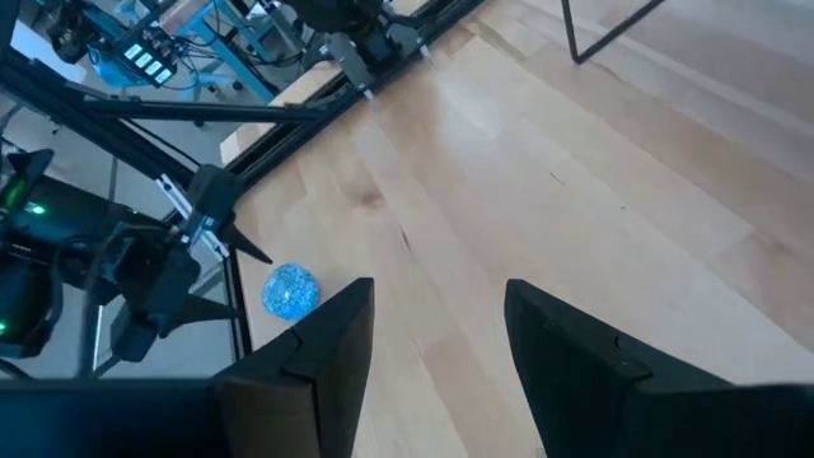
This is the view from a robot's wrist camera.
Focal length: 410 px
Do I correct left or right to get aligned with the blue patterned ball near [293, 288]?
1) left 2) right
Answer: 1
Would the hand remain short of the blue patterned ball near [293, 288] following a 200 millimetres forward move along its axis?
1) No 2) Yes
Answer: 2
